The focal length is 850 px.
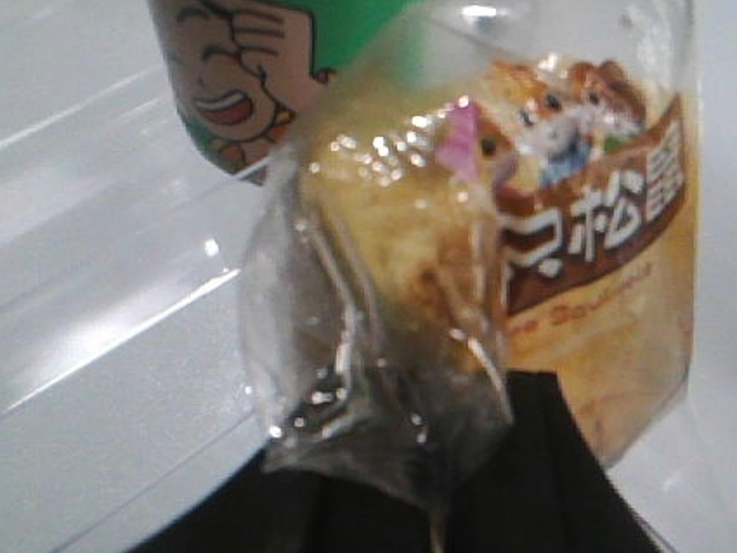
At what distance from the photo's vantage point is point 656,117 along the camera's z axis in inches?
5.28

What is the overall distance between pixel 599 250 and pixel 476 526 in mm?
62

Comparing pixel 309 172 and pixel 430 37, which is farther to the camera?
pixel 430 37

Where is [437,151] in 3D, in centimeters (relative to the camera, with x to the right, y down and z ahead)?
(0.9, -1.7, 11.2)

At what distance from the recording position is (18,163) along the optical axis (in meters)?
0.498

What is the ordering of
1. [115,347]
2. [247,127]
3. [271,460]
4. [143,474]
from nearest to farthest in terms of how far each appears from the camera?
1. [271,460]
2. [247,127]
3. [143,474]
4. [115,347]

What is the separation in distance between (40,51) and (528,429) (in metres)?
0.528

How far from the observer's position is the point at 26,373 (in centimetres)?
42.2

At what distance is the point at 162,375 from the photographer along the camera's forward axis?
1.373ft

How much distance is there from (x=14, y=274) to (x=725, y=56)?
0.443 metres

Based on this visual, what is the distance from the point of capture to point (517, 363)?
13.3 cm

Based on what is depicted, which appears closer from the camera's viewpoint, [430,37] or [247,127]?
[430,37]

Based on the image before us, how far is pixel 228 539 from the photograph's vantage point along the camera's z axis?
0.260 ft

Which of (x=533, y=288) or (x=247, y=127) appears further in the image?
(x=247, y=127)

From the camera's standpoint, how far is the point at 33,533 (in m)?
0.378

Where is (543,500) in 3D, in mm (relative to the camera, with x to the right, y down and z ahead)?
(18, 23, 86)

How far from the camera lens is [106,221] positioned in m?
0.474

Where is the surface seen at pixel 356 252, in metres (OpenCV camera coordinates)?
(-0.001, -0.003, 0.103)

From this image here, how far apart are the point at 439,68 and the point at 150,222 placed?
36.8 cm

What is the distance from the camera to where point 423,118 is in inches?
4.59

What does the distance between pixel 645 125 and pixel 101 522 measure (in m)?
0.318

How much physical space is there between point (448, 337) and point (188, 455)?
318 millimetres

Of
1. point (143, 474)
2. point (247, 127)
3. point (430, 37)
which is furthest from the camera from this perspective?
point (143, 474)
